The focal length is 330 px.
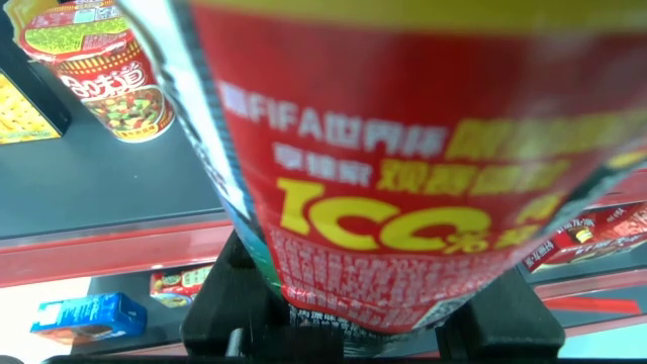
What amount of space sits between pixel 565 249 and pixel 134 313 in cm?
78.7

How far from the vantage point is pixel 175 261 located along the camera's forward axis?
0.300 m

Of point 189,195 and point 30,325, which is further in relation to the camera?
point 30,325

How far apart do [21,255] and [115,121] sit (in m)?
0.135

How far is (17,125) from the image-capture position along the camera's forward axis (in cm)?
31.9

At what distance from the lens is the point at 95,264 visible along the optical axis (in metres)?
0.290

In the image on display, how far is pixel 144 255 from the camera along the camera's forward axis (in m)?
0.292

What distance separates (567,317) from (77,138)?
119.0 centimetres

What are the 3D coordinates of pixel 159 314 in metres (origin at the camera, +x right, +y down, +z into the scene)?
(-0.303, 0.242, 0.618)

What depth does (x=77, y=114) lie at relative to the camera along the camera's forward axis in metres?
0.358

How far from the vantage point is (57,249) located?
0.915ft

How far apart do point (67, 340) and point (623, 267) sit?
110.6 centimetres

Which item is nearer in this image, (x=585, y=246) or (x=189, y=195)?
(x=189, y=195)

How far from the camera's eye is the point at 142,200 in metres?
0.295

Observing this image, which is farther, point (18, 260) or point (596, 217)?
point (596, 217)

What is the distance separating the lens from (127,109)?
300mm

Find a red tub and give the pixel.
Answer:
(404,152)

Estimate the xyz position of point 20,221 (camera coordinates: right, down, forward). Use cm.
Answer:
(-25.8, 3.2, 28.3)
